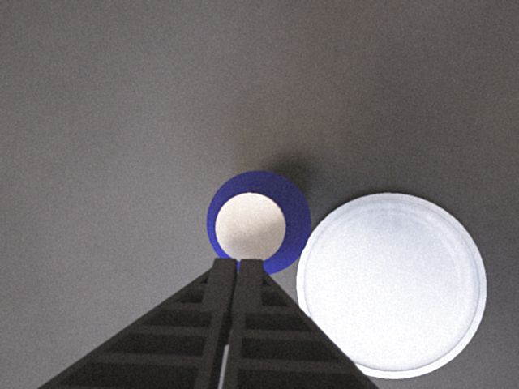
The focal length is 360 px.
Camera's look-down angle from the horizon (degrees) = 85
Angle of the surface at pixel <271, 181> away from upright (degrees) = 31
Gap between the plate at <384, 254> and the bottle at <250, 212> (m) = 0.007
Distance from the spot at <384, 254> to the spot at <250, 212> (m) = 0.157
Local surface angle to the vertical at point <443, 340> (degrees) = 68
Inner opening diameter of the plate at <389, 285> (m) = 0.126
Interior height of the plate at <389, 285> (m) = 0.008
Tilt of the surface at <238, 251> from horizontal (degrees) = 0
